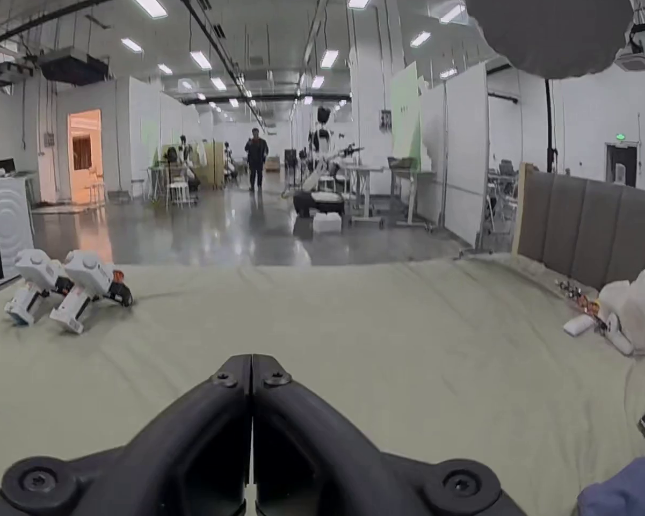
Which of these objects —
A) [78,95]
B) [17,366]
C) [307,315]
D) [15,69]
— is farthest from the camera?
[78,95]

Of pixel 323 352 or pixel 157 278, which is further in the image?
pixel 157 278

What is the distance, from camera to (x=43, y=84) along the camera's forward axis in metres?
3.955

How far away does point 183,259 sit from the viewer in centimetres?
265.0

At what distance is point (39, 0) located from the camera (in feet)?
7.622

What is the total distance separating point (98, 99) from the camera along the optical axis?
475.9cm

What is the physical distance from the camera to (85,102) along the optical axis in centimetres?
471.0

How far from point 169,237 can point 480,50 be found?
8.200 meters

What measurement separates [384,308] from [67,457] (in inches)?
28.41

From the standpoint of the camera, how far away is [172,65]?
5.681 metres

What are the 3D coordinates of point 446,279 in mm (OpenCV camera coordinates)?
(405, 75, 958)

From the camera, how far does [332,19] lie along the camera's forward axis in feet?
17.489

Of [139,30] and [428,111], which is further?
[139,30]

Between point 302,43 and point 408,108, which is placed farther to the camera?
point 302,43

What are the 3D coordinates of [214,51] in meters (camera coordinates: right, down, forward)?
(-2.447, -5.080, 5.971)

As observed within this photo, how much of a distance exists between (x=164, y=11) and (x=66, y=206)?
4.410 meters

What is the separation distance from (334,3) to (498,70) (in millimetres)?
4596

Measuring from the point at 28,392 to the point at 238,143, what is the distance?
6.971 meters

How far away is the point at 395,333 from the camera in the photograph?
2.182 ft

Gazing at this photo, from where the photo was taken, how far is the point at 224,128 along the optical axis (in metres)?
6.355

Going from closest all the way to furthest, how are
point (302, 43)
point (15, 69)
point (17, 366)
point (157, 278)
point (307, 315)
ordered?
1. point (17, 366)
2. point (307, 315)
3. point (157, 278)
4. point (15, 69)
5. point (302, 43)

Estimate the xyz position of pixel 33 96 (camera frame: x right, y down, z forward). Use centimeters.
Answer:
(-615.1, -348.5, 383.9)

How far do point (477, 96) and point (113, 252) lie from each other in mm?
4009
